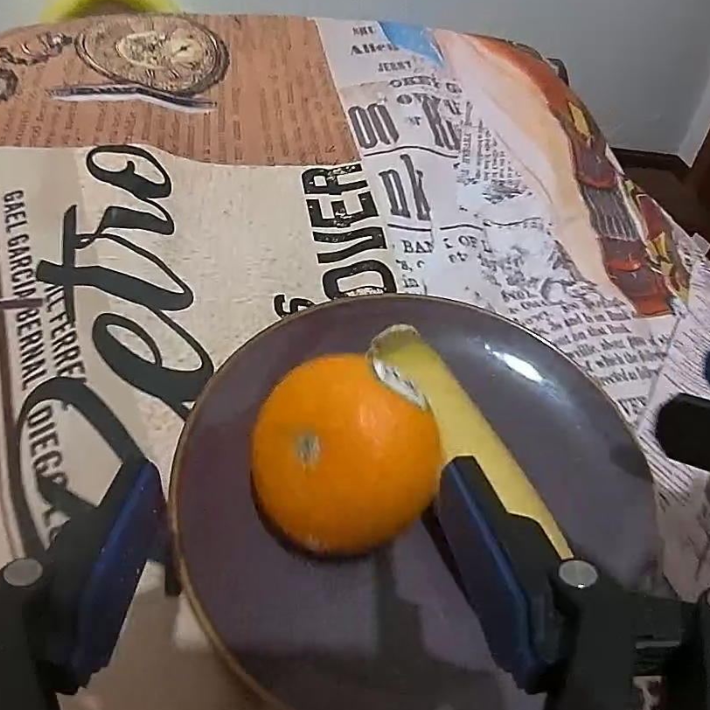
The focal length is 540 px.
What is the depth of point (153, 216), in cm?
29.1
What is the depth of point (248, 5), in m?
1.06
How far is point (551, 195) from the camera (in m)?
0.35
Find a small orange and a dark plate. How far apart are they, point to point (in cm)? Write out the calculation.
Small orange: pixel (347, 453), depth ≈ 16.0 cm
Dark plate: pixel (372, 650), depth ≈ 15.5 cm
Gap in the image plane ≈ 7.0 cm
Depth gap = 16.0 − 15.5 = 0.5 cm
Straight-line distance = √(gap in the image plane² + depth gap²) = √(7.0² + 0.5²) = 7.0 cm
